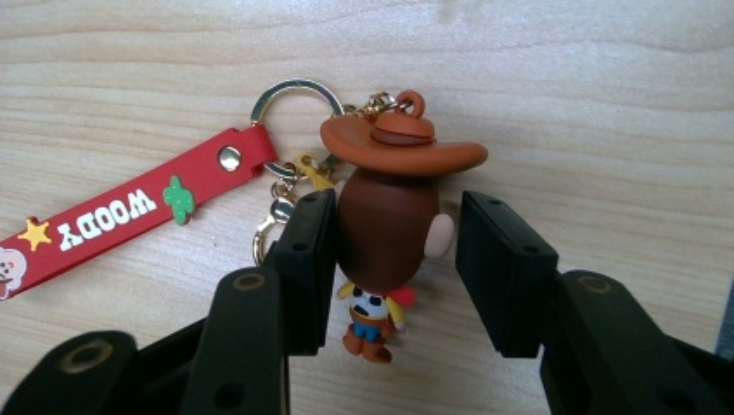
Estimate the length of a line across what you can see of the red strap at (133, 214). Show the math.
Actual size ≈ 1.6 cm
Opposite edges: (120, 185), (141, 232)
Size in pixels = √((141 − 120)² + (232 − 185)²) = 51 px
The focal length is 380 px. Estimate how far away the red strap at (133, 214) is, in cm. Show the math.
Distance = focal length × actual size ÷ size in pixels = 380 × 1.6 ÷ 51 = 11.9 cm
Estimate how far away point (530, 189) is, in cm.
10.9
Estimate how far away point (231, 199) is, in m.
0.12
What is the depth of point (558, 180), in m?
0.11
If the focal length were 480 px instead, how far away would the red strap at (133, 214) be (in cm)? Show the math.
Distance = focal length × actual size ÷ size in pixels = 480 × 1.6 ÷ 51 = 15.1 cm
